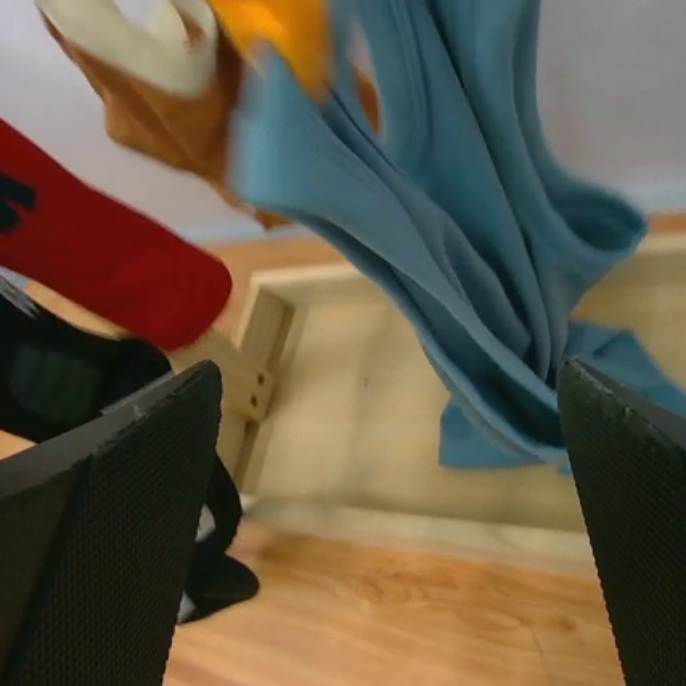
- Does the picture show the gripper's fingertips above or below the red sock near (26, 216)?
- Below.
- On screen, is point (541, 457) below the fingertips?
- Yes.
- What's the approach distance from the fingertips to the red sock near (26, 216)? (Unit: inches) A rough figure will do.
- Approximately 7 inches.
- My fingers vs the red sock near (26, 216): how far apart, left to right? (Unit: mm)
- 208 millimetres left.
